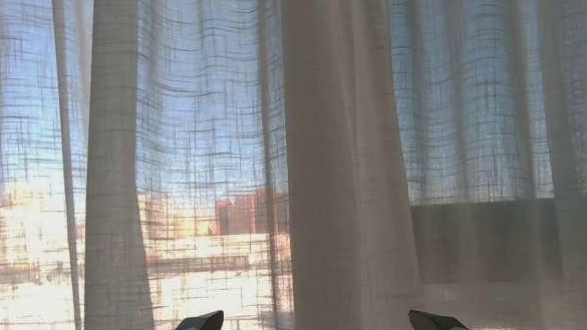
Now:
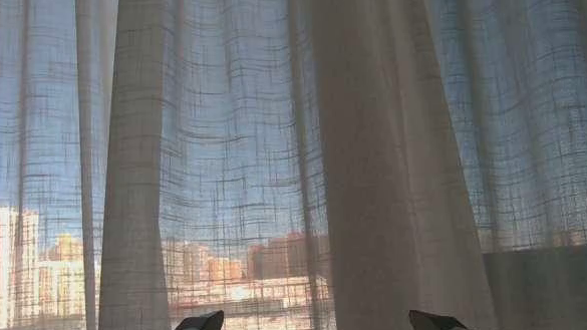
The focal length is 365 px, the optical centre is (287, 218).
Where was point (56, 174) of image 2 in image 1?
[34, 116]
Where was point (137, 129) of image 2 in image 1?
[116, 79]
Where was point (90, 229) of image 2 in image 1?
[69, 169]
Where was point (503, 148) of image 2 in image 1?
[435, 115]
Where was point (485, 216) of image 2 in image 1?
[415, 171]
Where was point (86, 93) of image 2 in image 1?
[63, 41]
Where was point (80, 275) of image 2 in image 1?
[62, 212]
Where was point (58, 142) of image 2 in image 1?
[34, 86]
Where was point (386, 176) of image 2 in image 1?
[337, 133]
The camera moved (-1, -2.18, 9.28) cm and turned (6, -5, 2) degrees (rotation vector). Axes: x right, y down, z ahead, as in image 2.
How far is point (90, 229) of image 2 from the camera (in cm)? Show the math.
Same point in image 1: (69, 169)
Lens distortion: small
Without the rotation = (69, 169) rotated by (-6, 5, -2) degrees = (111, 216)
Shift in x = 111 - 90 = 21 px
Pixels from centre = 111 - 287 = -176 px
Depth = (focal length · move right - pixels from centre · move ahead) / shift = (365 · (-1) - (-176) · 9.28) / 21 = (-365 - (-1633.28)) / 21 = 1268.28 / 21 = 60.4 cm
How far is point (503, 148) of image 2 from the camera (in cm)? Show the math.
Same point in image 1: (435, 115)
Lens distortion: small
Without the rotation = (435, 115) rotated by (-6, 5, -2) degrees = (466, 146)
Shift in x = 466 - 503 = -37 px
Pixels from centre = 466 - 287 = 179 px
Depth = (focal length · move right - pixels from centre · move ahead) / shift = (365 · (-1) - 179 · 9.28) / (-37) = (-365 - 1661.12) / (-37) = -2026.12 / (-37) = 54.8 cm
